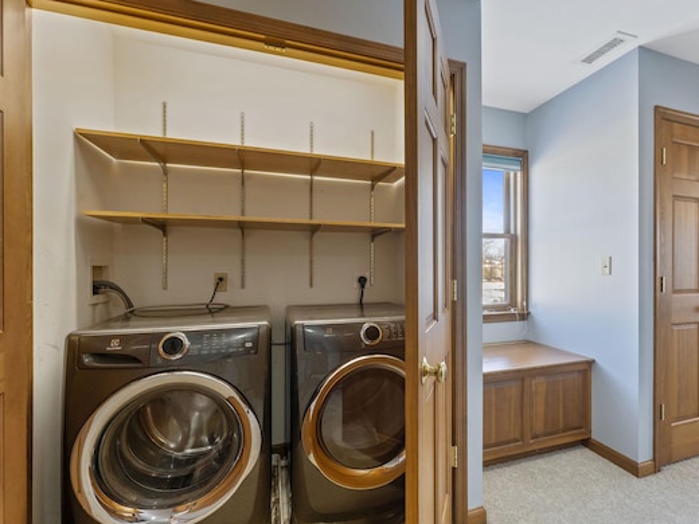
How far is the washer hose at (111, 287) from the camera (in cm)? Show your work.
Edges: (91, 286), (134, 307)
True size: about 23.0 cm
Size in the image = sqrt((134 - 91)^2 + (307 - 286)^2) = 48 px
Focal length: about 360 px
Distance from the camera = focal length * true size / size in the image = 360 * 23.0 / 48 = 172.5 cm
